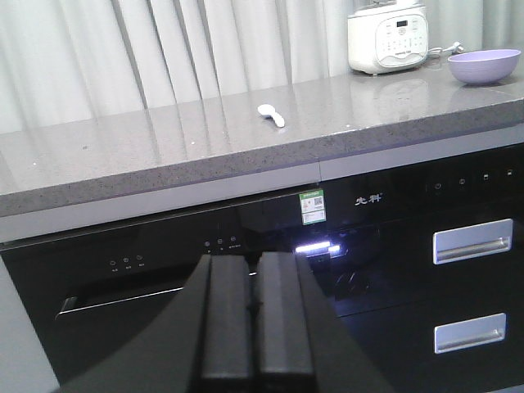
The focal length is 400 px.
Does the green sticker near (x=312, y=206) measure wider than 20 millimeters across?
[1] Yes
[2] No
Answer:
1
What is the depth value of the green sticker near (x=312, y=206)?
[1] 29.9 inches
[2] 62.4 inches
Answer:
1
